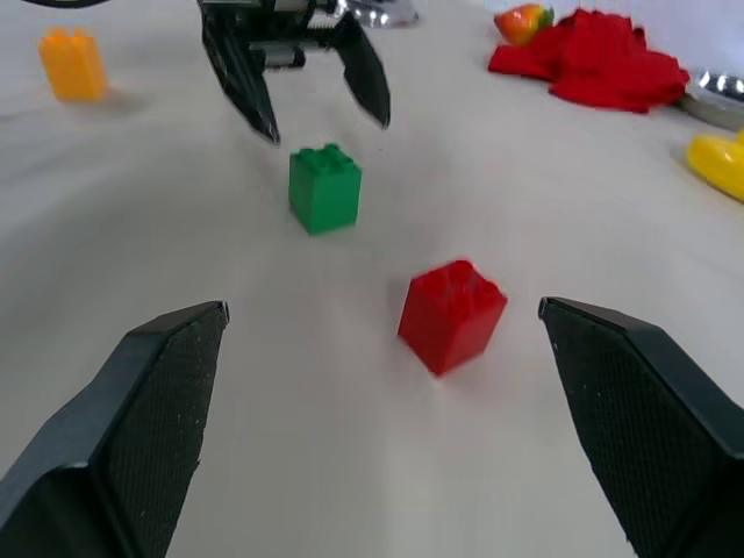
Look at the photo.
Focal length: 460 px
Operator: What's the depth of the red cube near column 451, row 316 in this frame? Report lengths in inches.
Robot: Somewhere near 7.4 in.
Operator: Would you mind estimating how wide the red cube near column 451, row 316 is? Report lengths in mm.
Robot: I'd say 48 mm.
